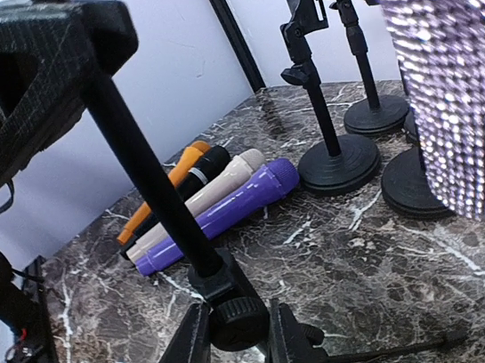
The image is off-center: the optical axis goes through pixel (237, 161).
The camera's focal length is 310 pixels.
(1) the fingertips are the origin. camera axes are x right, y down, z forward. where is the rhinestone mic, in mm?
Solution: (30, -76, -56)
